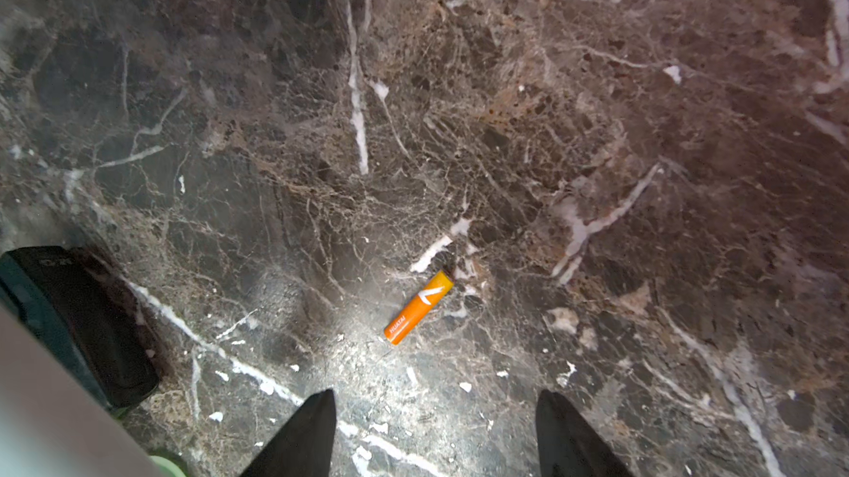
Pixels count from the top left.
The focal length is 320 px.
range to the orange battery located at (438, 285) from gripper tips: 7.0 cm
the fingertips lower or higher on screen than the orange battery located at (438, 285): lower
